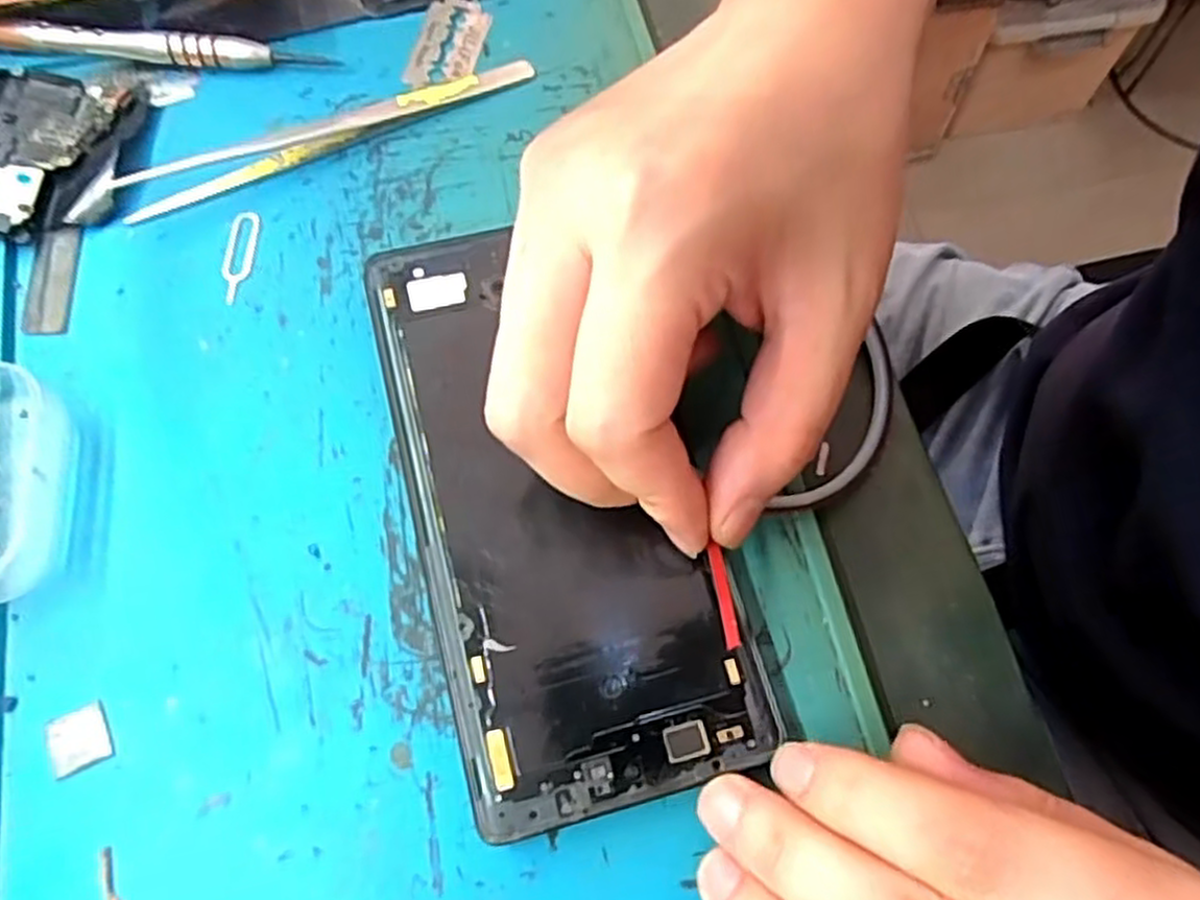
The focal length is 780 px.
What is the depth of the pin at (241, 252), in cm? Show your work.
Edges: (249, 211), (229, 305)
Actual size ≈ 2.9 cm
Size in pixels = √((249 - 229)² + (305 - 211)²) = 96 px
Depth = focal length · actual size / size in pixels = 780 · 2.9 / 96 = 23.6 cm
